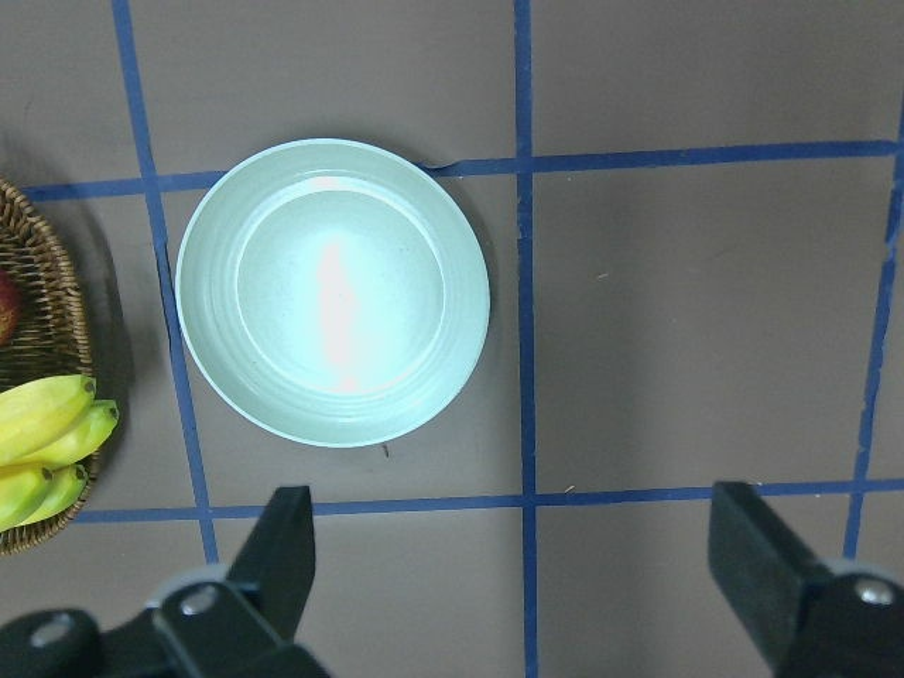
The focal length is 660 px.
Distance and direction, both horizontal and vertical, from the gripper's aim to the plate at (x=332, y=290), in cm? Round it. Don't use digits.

left: ten centimetres; up: one centimetre

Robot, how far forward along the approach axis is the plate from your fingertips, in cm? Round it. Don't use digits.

twenty-eight centimetres

